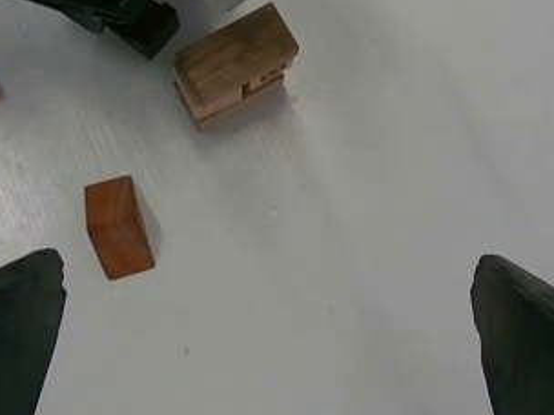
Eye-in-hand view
(1) The spot at column 130, row 122 or the spot at column 44, row 363: which one is nearer the camera?
Solution: Should be the spot at column 44, row 363.
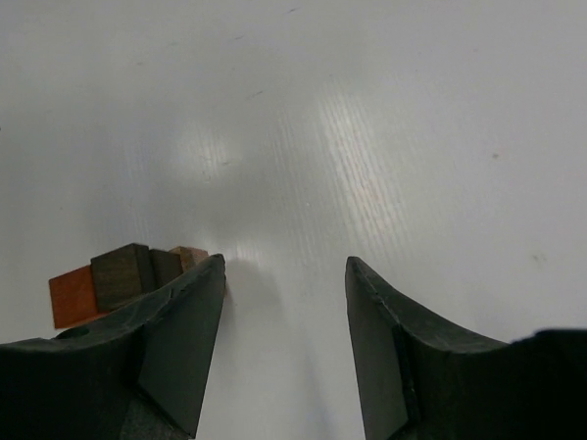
(2) The spot at column 374, row 361 or the spot at column 309, row 112: which one is nearer the camera?
Solution: Should be the spot at column 374, row 361.
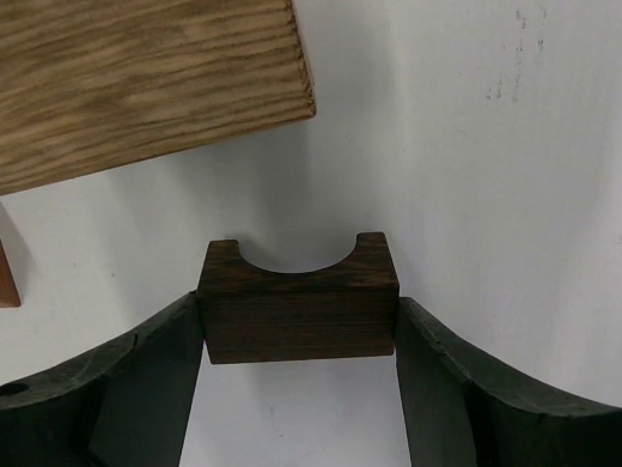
(3) The spot at column 133, row 395 or the spot at column 392, row 60: which one is nearer the camera?
Solution: Should be the spot at column 133, row 395.
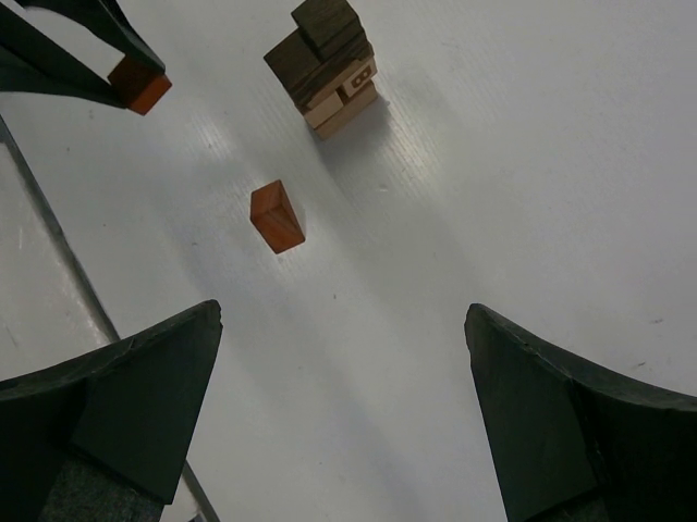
(4) The spot at column 146, row 187 or the spot at column 521, row 77: which one is nearer the camera?
Solution: Should be the spot at column 521, row 77.
